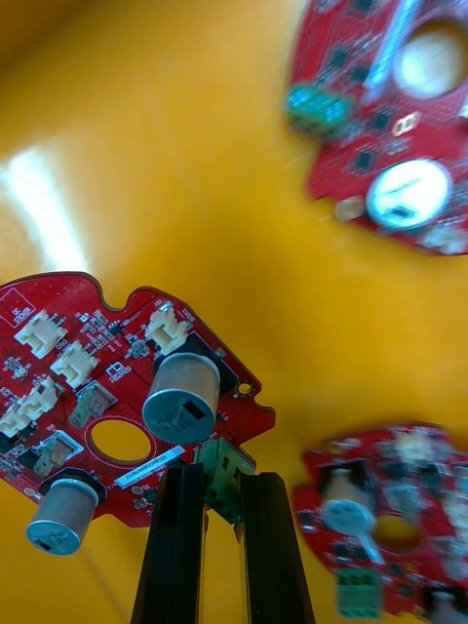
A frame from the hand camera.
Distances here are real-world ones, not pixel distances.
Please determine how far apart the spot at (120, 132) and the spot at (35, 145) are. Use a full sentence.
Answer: The segment joining the spot at (120, 132) and the spot at (35, 145) has a length of 3.3 cm.
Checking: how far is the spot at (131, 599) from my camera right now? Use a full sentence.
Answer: The distance between the camera and the spot at (131, 599) comes out to 19.2 cm.
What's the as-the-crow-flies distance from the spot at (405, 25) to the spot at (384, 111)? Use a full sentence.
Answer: Measured in 3D, the distance from the spot at (405, 25) to the spot at (384, 111) is 2.0 cm.
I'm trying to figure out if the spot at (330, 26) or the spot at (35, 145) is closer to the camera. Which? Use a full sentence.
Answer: Of the spot at (35, 145) and the spot at (330, 26), the one nearer the lens is the spot at (330, 26).
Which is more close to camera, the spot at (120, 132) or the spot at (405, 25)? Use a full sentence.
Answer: Of the spot at (120, 132) and the spot at (405, 25), the lower depth value goes to the spot at (405, 25).
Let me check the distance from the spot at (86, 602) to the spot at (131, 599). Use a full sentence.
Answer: Taking depth into account, the spot at (86, 602) and the spot at (131, 599) are 2.2 cm apart.
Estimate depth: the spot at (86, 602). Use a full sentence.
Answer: The spot at (86, 602) has a depth from the camera of 19.1 cm.
